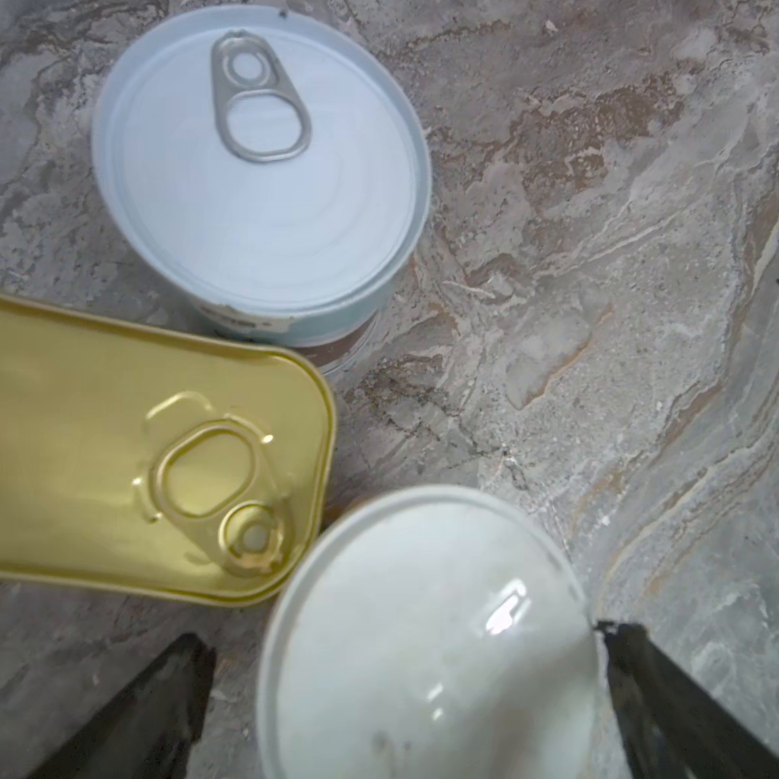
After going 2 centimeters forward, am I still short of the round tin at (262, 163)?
Yes

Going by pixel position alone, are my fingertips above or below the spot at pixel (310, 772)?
Above

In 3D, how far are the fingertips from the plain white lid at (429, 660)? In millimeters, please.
~17 millimeters

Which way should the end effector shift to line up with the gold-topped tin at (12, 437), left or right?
Left

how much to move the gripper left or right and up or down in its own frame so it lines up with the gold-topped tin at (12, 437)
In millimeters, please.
81 millimeters left, 40 millimeters up

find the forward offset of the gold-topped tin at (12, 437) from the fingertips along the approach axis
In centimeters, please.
~1.9 centimeters

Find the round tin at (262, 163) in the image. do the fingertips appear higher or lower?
Lower

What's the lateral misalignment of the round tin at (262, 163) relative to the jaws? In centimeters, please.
3.2 centimeters left

